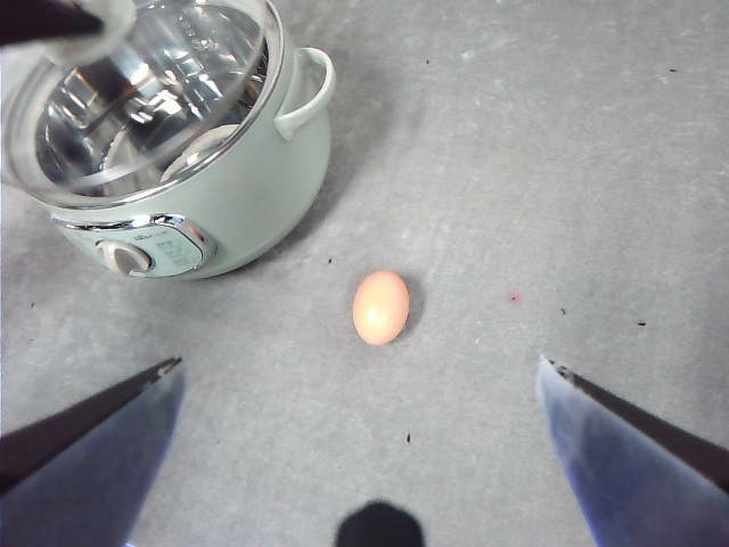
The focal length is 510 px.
<question>Give me the depth of the spot at (106, 131). Reply in plain English.</question>
<answer>Measured from the camera, the spot at (106, 131) is 46.1 cm away.</answer>
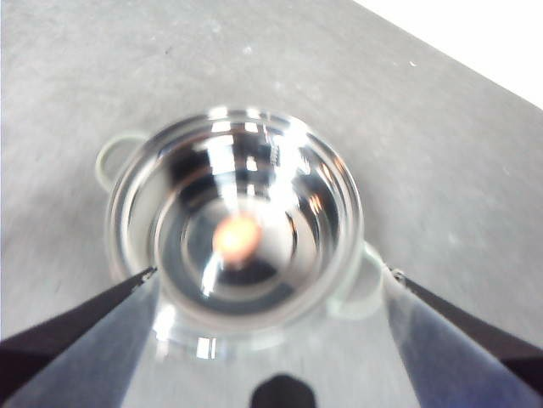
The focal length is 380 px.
<question>Give me the depth of the spot at (523, 233). Reply in plain English.</question>
<answer>Measured from the camera, the spot at (523, 233) is 50.5 cm away.</answer>
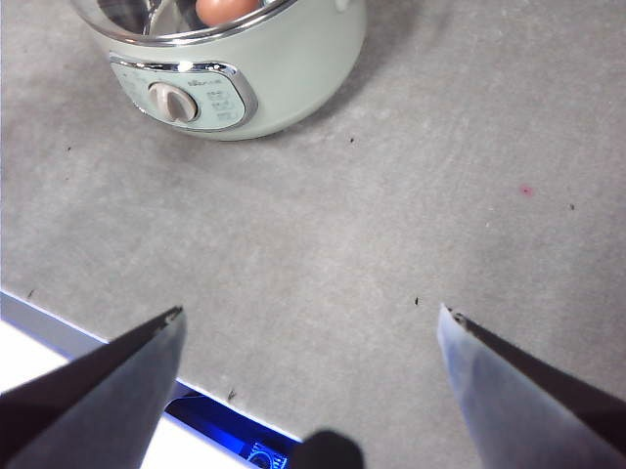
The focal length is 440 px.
<question>Give me the depth of the spot at (290, 52). Reply in plain English.</question>
<answer>Measured from the camera, the spot at (290, 52) is 34.1 cm away.</answer>
